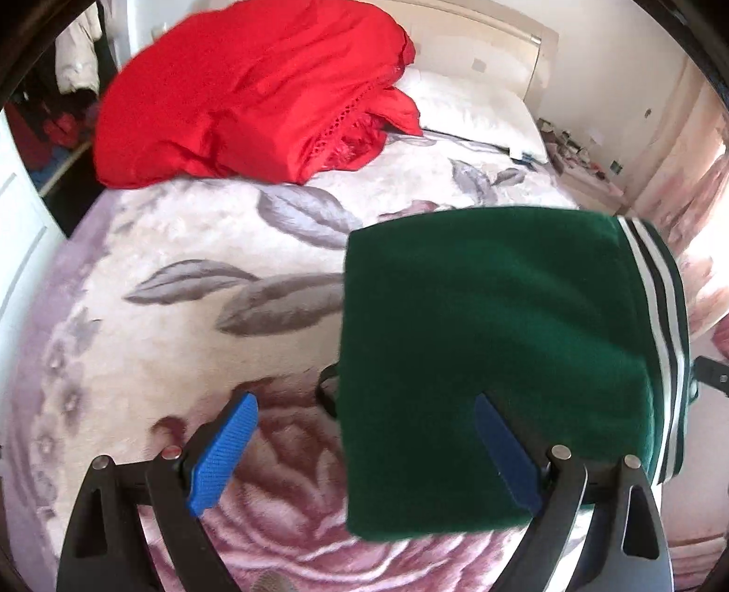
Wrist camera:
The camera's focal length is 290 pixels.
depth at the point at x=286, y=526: 20.0 centimetres
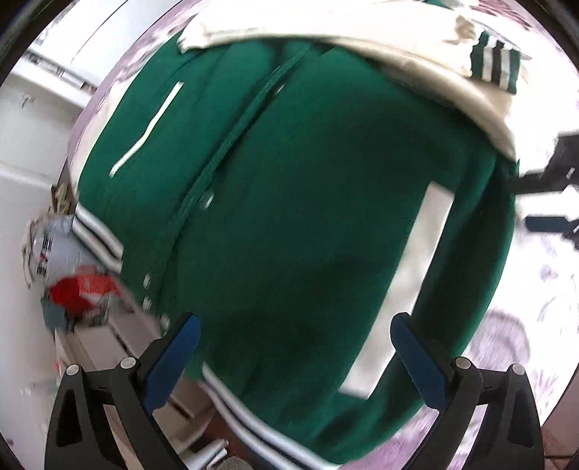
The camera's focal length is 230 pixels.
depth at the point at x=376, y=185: 17.6 centimetres
